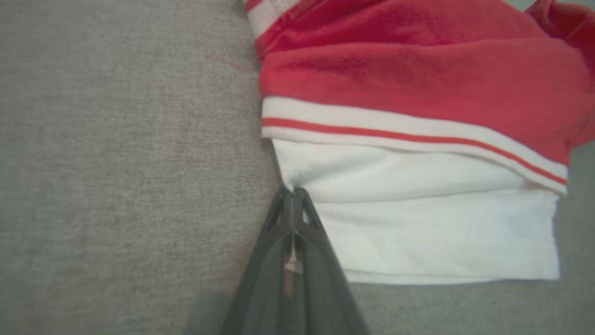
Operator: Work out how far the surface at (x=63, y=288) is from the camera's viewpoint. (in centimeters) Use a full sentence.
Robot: From where the picture was taken, the surface at (x=63, y=288) is about 6 cm away.
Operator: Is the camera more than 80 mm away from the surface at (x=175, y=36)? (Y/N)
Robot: Y
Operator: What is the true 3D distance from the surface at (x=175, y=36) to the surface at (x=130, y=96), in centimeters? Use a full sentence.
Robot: As the crow flies, the surface at (x=175, y=36) to the surface at (x=130, y=96) is 4 cm.
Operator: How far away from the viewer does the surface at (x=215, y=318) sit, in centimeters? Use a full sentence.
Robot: The distance between the lens and the surface at (x=215, y=318) is 7 cm.
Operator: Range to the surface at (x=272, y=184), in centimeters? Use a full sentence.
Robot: From where the picture was taken, the surface at (x=272, y=184) is about 9 cm away.
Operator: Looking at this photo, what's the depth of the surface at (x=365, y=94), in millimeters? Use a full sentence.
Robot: The distance between the lens and the surface at (x=365, y=94) is 103 mm.
